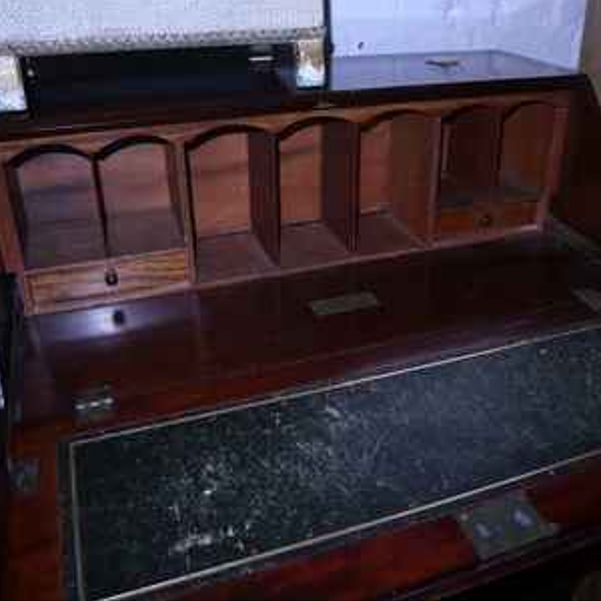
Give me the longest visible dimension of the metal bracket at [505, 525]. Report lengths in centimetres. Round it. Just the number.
8
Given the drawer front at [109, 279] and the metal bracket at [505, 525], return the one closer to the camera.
metal bracket
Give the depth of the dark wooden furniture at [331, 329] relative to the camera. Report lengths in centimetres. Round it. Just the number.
106
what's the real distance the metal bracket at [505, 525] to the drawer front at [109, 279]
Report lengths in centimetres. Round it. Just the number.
55
